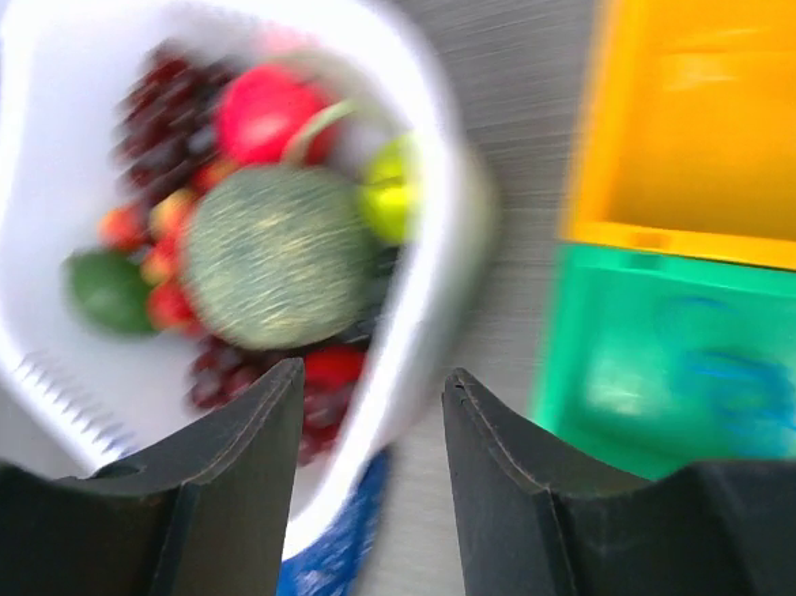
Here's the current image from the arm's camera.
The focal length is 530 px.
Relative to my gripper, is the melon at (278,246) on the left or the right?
left
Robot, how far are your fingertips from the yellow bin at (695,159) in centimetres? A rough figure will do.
24
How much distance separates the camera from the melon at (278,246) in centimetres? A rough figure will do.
29
